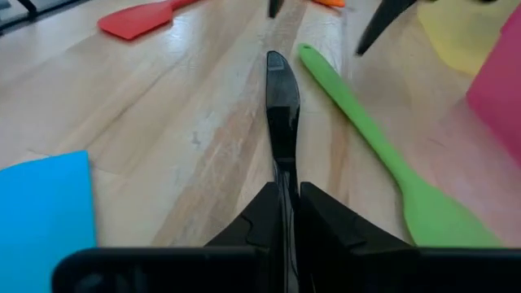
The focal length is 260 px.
Would packing the green spatula at 358,122 away shrink the tally of items left of the gripper in the camera's view? No
Relative to the green spatula at 358,122, is a rightward gripper move in the camera view a move away from or toward it? Toward
